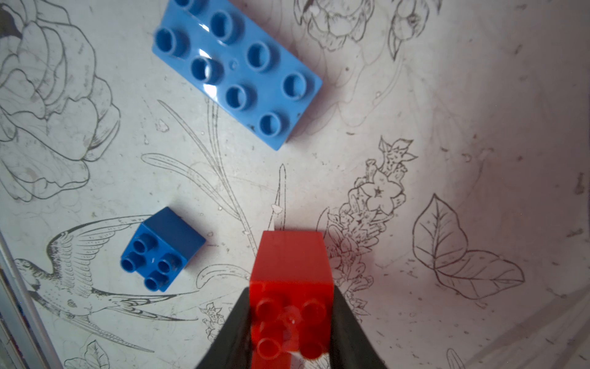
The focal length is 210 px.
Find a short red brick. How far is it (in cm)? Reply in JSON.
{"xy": [291, 271], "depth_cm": 8.5}
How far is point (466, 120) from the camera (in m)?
0.090
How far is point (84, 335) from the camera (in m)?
0.181
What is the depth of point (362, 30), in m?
0.086
